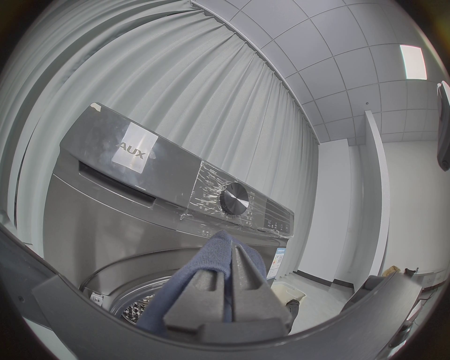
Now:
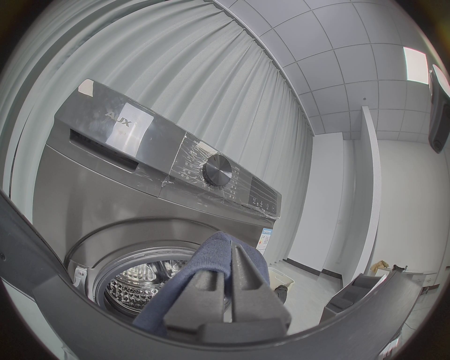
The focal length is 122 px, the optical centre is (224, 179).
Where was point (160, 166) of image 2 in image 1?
[178, 200]
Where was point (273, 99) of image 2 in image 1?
[278, 111]
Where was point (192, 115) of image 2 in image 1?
[199, 132]
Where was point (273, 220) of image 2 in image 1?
[287, 239]
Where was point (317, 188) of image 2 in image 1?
[325, 197]
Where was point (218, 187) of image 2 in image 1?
[235, 216]
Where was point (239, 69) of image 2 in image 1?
[243, 84]
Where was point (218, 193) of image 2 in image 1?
[235, 221]
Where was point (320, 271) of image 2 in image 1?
[331, 281]
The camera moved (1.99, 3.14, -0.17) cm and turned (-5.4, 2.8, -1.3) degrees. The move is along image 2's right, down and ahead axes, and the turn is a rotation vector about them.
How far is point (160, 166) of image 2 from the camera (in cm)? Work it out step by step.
Match in image 1: (178, 200)
Lens distortion: too large to triangulate
Depth by eye ≈ 16.6 cm
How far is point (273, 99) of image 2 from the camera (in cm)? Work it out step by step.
Match in image 1: (278, 111)
Lens distortion: too large to triangulate
Depth by eye ≈ 133.2 cm
